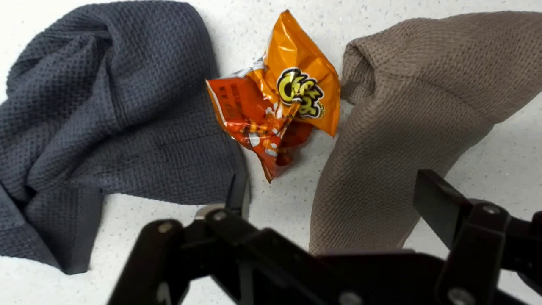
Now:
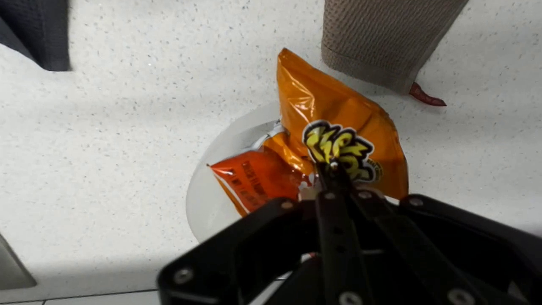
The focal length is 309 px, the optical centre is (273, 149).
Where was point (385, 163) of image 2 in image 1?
moved
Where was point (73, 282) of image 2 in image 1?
out of view
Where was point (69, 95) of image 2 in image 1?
[82, 291]
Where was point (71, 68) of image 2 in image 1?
[90, 268]
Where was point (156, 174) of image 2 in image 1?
out of view
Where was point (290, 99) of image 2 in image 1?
moved
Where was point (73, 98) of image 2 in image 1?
[85, 293]
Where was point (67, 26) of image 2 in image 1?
[95, 237]
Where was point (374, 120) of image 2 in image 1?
moved
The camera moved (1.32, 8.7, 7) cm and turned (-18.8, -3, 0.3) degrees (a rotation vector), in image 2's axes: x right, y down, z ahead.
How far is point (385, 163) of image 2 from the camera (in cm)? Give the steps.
In image 1: it moved, so can't triangulate
Depth by eye: about 15.5 cm
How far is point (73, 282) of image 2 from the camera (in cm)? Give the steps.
In image 1: out of view, so can't triangulate
Depth by eye: about 45.9 cm
